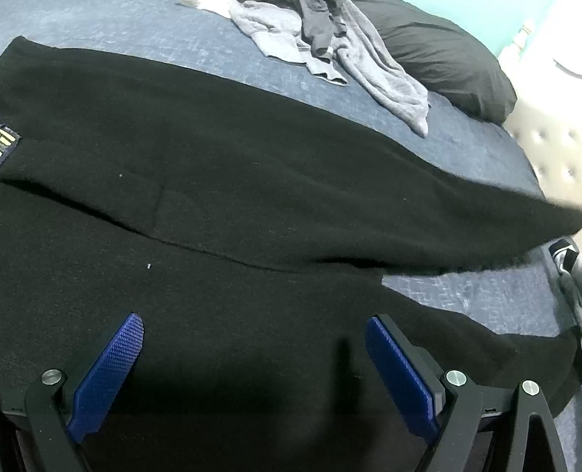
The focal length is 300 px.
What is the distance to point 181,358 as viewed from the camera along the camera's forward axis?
0.358 feet

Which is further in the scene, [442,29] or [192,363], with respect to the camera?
[442,29]

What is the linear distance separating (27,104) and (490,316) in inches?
17.90

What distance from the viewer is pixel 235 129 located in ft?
0.697

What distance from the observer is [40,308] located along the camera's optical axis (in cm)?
9.1

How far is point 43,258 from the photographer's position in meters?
0.102

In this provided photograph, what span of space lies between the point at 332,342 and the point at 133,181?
0.135 meters

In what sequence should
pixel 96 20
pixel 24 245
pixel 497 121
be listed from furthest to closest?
pixel 497 121
pixel 96 20
pixel 24 245

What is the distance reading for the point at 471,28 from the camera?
0.834 meters

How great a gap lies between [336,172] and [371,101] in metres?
0.313

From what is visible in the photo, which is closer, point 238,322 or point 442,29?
point 238,322

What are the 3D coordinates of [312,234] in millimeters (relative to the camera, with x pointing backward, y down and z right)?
(-177, -1, 13)

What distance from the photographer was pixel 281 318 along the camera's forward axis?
0.137 meters

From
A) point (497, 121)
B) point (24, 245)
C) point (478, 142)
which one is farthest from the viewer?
point (497, 121)

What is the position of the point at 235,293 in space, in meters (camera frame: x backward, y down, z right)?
(-0.137, 0.027, -0.026)

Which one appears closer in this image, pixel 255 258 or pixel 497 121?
pixel 255 258

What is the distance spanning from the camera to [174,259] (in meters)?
0.135

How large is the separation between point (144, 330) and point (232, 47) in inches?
15.33

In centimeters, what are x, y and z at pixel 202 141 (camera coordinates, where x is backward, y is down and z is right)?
(-18.6, -6.3, -5.8)

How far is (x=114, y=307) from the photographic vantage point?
0.359ft

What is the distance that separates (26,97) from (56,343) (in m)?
0.172

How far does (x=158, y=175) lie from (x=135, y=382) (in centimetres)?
11.6

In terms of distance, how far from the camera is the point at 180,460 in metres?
0.084
